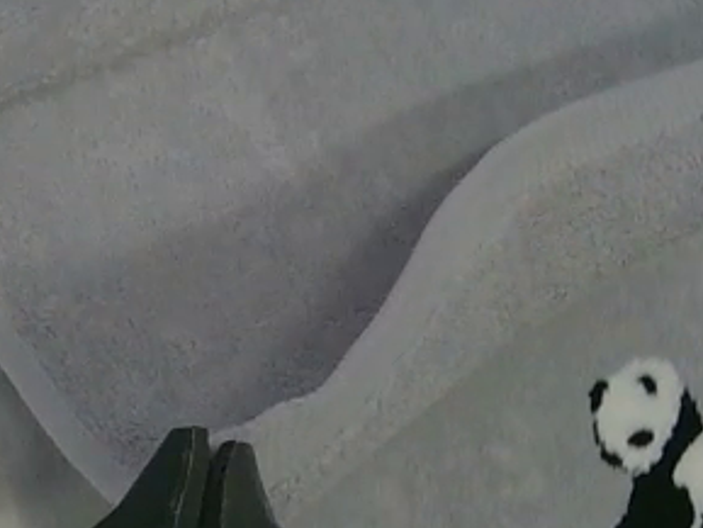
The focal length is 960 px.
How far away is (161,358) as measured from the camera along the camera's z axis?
0.802ft

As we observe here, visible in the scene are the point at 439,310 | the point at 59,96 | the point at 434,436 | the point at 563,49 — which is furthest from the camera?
the point at 563,49

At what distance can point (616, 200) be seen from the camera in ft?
0.819

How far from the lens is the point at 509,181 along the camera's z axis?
0.242 meters

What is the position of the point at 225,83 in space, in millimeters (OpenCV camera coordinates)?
(-35, -49, 266)

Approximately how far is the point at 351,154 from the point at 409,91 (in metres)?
0.028

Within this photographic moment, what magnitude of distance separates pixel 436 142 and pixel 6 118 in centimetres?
12.3

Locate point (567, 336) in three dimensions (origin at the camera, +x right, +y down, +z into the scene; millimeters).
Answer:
(69, 24, 315)

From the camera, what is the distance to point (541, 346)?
310mm

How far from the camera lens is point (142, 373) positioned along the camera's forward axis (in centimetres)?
24.2

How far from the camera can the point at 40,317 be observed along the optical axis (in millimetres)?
234

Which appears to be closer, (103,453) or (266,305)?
(103,453)

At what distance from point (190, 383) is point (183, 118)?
2.82 inches

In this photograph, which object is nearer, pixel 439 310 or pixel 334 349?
pixel 439 310

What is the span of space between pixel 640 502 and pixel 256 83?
0.615 feet

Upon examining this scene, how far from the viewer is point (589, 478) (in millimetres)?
316

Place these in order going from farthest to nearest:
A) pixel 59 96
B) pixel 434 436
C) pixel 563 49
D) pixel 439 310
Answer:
pixel 563 49 → pixel 434 436 → pixel 59 96 → pixel 439 310

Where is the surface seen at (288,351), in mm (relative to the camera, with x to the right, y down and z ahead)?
(-17, 24, 258)

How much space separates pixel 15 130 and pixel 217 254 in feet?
0.200

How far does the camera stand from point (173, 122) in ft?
0.847

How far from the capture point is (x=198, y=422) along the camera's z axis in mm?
244

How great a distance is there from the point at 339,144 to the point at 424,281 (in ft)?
0.209

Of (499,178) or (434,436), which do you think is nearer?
(499,178)
